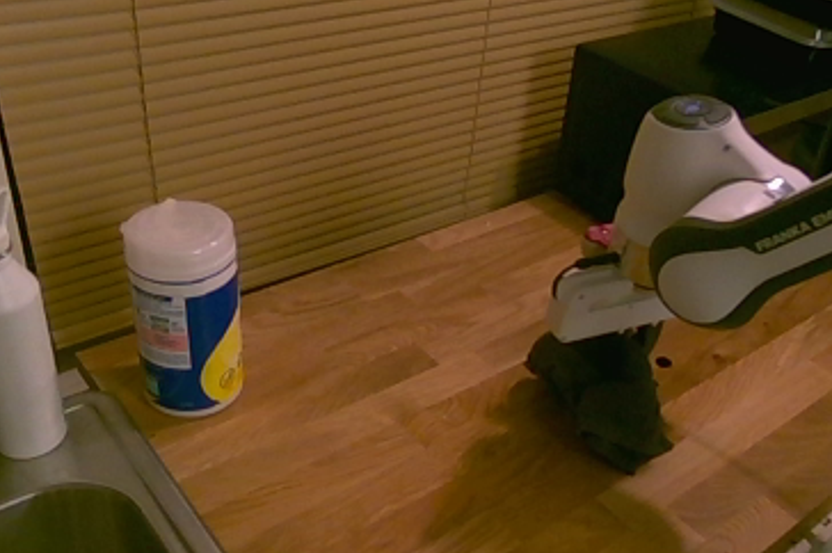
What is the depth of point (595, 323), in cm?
91.7
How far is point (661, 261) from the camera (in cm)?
73.6
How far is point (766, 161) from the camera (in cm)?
77.1
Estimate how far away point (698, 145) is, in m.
0.767
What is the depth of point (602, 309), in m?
0.906
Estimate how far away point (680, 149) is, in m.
0.772
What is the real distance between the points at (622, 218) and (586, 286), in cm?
7.4
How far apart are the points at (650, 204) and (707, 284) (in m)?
0.128
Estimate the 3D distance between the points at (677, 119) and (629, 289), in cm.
19.1
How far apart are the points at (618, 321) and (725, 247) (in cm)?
24.4
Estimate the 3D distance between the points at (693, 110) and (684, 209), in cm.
8.6
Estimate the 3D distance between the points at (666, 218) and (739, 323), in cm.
13.3
